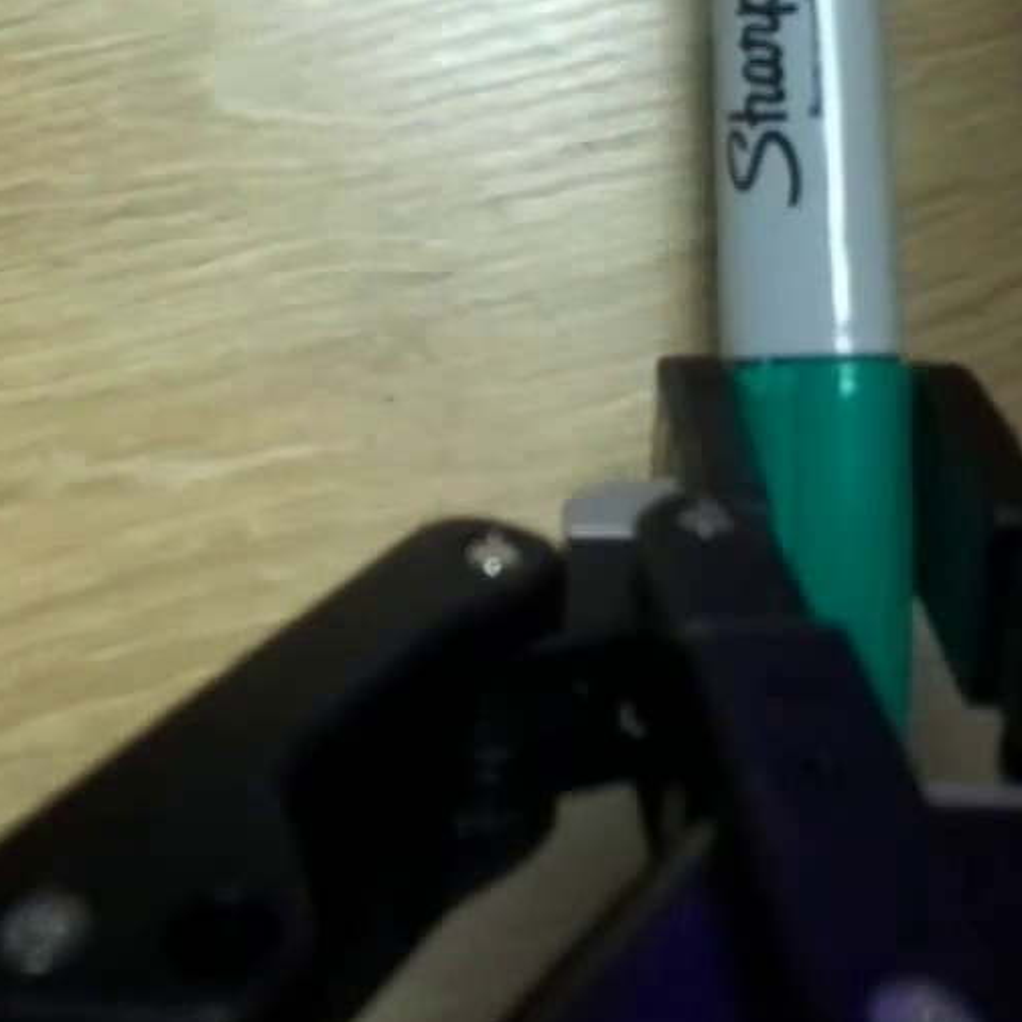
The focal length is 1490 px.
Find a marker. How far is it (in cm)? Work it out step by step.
Location: (799, 43)
Edges: (716, 181), (890, 169)
Size in pixels = √((890 - 716)² + (181 - 169)²) = 174 px
True size ≈ 2.0 cm
Depth = focal length × true size / size in pixels = 1490 × 2.0 / 174 = 17.1 cm
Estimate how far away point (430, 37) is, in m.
0.231
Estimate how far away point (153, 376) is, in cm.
23.0
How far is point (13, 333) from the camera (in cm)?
23.1
